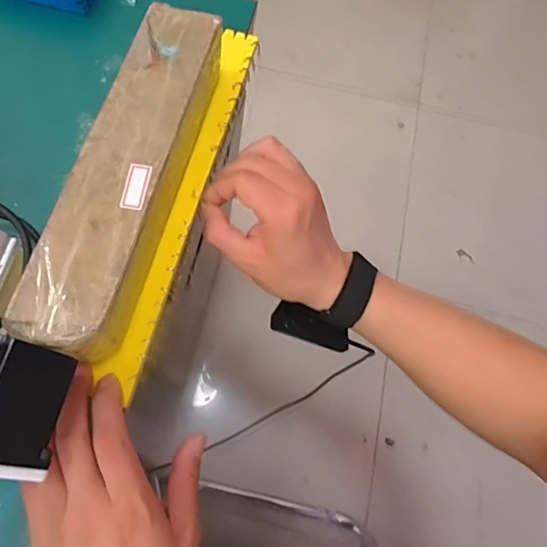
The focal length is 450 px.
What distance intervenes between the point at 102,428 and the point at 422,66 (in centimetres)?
136.4

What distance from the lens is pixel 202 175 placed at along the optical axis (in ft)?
1.191

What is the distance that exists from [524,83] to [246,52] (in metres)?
1.164

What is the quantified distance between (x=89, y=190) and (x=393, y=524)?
1.043 m

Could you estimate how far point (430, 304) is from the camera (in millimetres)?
389

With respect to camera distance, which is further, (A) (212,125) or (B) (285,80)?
(B) (285,80)

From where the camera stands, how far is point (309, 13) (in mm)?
1421

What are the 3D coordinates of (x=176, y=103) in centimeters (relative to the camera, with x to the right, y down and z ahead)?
(-7.1, -12.3, 30.9)

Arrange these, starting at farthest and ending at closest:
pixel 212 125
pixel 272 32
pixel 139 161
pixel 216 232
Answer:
pixel 272 32
pixel 212 125
pixel 216 232
pixel 139 161

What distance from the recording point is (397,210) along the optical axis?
1497 mm

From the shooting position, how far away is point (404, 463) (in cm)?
106.7

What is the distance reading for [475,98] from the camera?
4.223ft

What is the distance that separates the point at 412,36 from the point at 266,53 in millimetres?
444

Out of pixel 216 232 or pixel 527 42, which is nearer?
pixel 216 232

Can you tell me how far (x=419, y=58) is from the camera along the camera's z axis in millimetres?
1328

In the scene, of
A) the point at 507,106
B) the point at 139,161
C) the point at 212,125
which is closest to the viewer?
the point at 139,161

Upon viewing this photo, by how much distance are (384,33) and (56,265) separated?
1412 millimetres

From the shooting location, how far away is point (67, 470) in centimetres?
26.3

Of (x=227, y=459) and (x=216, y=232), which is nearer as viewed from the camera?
(x=216, y=232)

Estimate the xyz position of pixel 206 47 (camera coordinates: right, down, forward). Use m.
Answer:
(-0.052, -0.174, 0.328)

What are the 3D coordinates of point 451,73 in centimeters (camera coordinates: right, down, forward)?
(49.5, -57.5, 132.0)

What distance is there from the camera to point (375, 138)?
4.683ft

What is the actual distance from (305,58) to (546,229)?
830 mm
